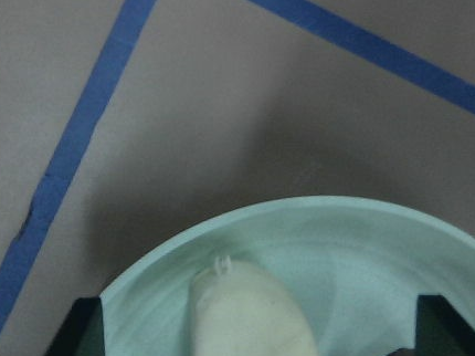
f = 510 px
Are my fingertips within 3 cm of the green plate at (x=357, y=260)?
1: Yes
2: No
2: No

